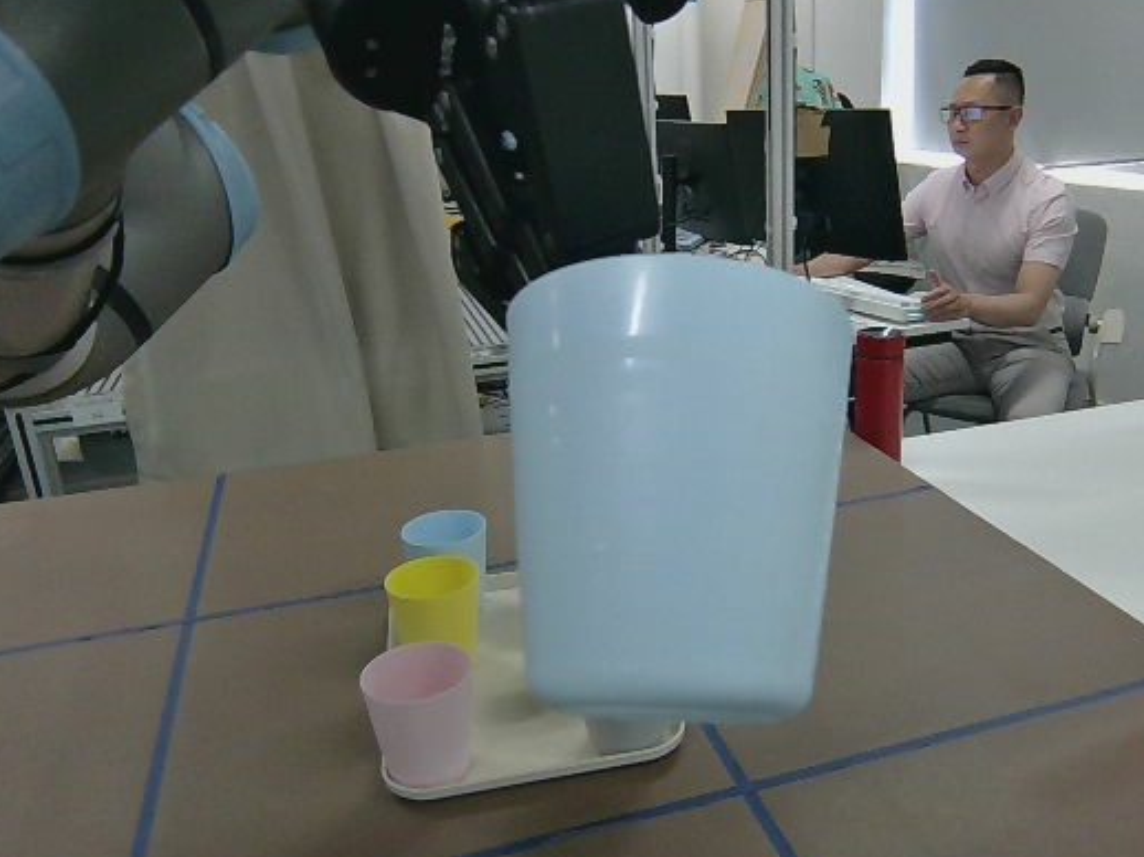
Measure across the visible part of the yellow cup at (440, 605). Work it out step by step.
True span ~ 7.0 cm
Endpoints: (388, 604), (477, 607)
Span in the image = sqrt((477 - 388)**2 + (607 - 604)**2) = 89 px
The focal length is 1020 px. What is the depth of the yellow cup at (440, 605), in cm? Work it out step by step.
Depth = focal length * true span / span in the image = 1020 * 7.0 / 89 = 80.2 cm
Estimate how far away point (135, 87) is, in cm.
37.1
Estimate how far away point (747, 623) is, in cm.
23.4
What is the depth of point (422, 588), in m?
0.86
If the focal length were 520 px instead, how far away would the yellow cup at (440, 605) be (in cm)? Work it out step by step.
Depth = focal length * true span / span in the image = 520 * 7.0 / 89 = 40.9 cm
